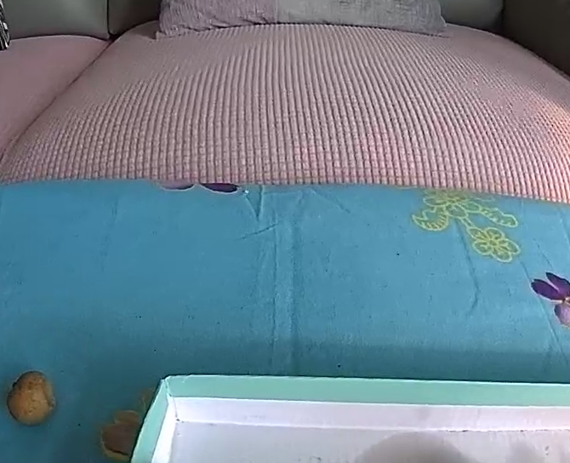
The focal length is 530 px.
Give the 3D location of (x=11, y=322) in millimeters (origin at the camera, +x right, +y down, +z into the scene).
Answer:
(-151, 48, 258)

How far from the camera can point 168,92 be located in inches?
19.77

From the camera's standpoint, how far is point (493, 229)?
343mm

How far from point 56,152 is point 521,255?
0.391 metres

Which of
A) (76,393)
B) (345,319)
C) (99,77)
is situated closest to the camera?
(76,393)

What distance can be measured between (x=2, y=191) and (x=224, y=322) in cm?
22.0

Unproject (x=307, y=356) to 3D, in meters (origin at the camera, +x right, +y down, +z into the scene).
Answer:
(0.012, 0.060, 0.251)

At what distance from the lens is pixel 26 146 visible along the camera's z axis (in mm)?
463

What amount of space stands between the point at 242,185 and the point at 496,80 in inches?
13.59

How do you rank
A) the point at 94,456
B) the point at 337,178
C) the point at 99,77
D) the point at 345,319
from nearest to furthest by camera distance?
1. the point at 94,456
2. the point at 345,319
3. the point at 337,178
4. the point at 99,77

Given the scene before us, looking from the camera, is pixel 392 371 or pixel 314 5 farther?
pixel 314 5

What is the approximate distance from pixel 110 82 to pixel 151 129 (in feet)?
0.481

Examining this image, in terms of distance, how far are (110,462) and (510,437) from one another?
0.185 metres

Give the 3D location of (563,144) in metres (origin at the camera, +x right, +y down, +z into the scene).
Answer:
(0.277, -0.097, 0.457)

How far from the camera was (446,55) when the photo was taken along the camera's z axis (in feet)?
1.940

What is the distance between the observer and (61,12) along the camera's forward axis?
0.818 m

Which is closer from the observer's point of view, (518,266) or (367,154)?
(518,266)

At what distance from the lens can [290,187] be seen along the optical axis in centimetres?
37.1

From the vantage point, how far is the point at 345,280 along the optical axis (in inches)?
11.55

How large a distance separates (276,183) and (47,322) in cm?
18.8

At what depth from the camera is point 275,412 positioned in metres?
0.210

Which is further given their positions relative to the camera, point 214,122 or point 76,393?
point 214,122

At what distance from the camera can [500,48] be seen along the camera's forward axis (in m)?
0.676
